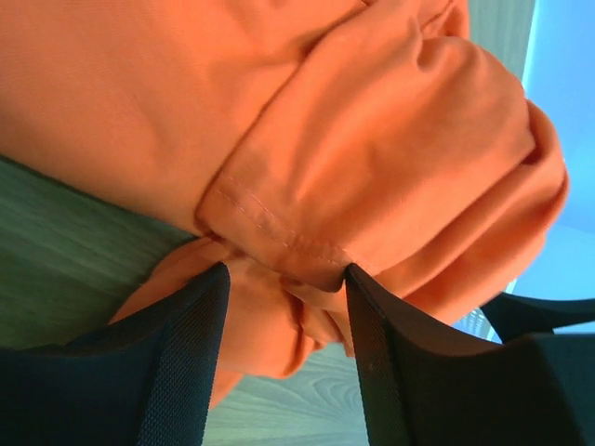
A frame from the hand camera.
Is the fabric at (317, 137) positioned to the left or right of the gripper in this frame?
Right
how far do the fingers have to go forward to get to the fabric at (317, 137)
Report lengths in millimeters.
29 mm
